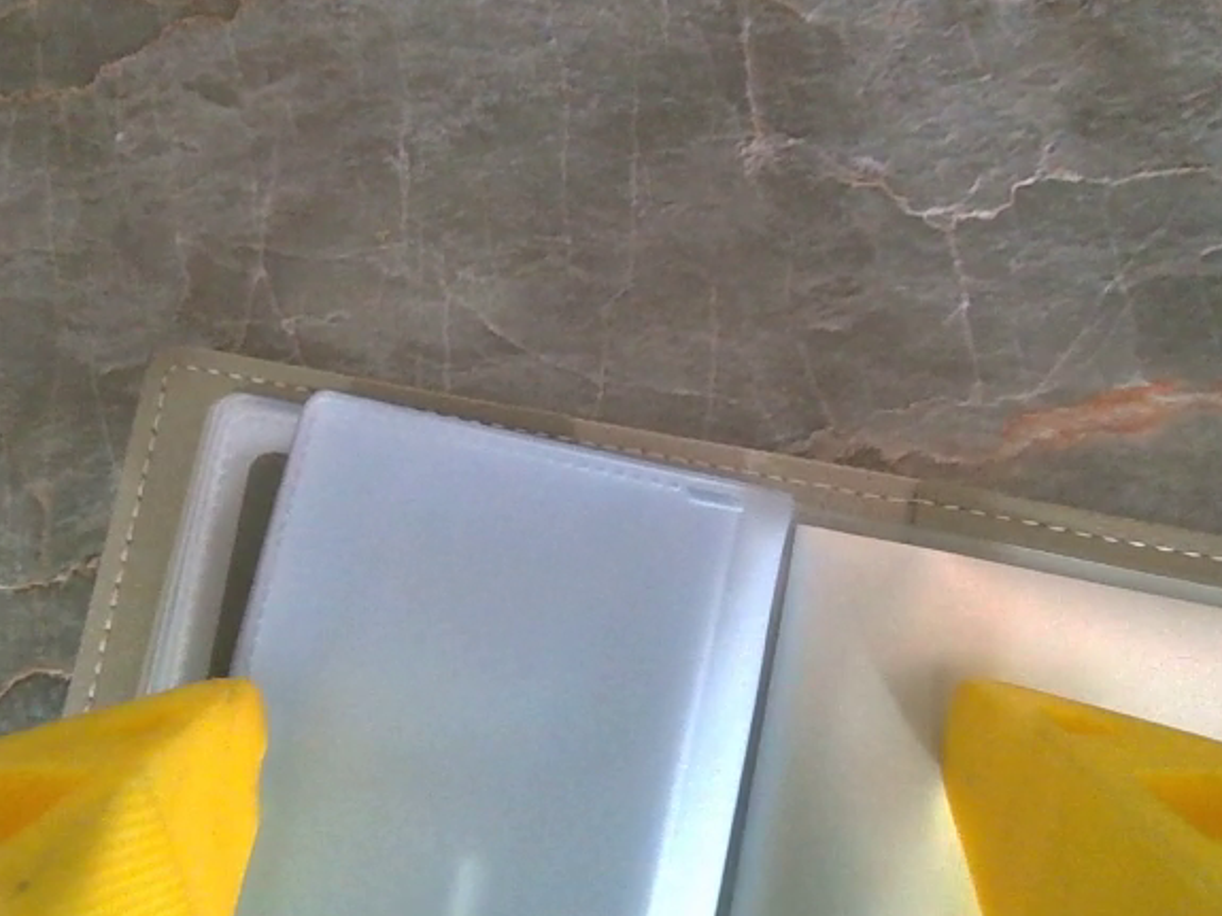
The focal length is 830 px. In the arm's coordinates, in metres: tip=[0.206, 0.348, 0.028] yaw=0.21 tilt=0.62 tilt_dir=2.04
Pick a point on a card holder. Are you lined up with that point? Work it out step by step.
Card holder: pixel (1021, 596)
Spot straight below the gripper: (607, 722)
Gap right in the picture ≈ 0.048 m
Gap up in the picture ≈ 0.013 m
Picture right, in the arm's axes = (cos(yaw), sin(yaw)) = (cos(0.21), sin(0.21)) = (0.978, 0.208)
Picture up, in the arm's axes = (-sin(yaw), cos(yaw)) = (-0.208, 0.978)
Move = gap right · picture right + gap up · picture up = 0.048 · (0.978, 0.208) + 0.013 · (-0.208, 0.978) = (0.044, 0.023) m
Goal = tip + move = (0.206, 0.348) + (0.044, 0.023) = (0.250, 0.371) m
Length of the move = √(0.044² + 0.023²) = 0.050 m
Lined up (within 0.02 m)? 0.050 ≥ 0.02, so no
